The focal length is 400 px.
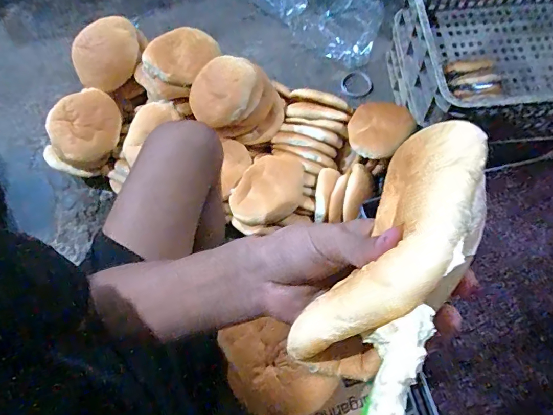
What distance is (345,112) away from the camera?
100.7 centimetres

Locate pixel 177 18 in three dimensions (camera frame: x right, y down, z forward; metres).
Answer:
(-0.368, -0.700, 1.486)

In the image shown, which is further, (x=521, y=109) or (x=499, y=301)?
(x=521, y=109)

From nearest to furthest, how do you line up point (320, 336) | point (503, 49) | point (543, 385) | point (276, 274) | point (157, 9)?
point (320, 336) → point (276, 274) → point (543, 385) → point (503, 49) → point (157, 9)

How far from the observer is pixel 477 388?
0.559 m

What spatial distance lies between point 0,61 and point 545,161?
5.231 ft

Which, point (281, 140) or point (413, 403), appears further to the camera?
point (281, 140)

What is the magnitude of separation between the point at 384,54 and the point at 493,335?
89.9cm

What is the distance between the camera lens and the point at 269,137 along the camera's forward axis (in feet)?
3.273

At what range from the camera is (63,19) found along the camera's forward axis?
5.011 ft

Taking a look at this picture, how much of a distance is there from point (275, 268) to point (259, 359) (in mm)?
280

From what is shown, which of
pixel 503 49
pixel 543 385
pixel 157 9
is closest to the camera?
pixel 543 385

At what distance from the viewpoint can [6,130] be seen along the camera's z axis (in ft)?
3.983

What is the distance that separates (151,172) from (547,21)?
1.161 metres

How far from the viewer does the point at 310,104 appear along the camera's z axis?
3.389ft

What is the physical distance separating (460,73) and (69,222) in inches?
41.24

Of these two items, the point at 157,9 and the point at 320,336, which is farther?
the point at 157,9

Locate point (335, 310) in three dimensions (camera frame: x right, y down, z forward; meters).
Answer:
(0.026, 0.046, 0.179)

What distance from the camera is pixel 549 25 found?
3.563 feet

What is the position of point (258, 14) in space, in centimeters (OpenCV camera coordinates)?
(-5.9, -62.6, 130.4)

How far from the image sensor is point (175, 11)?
1.487 m

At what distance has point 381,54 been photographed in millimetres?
1216

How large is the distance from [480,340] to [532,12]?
972 millimetres
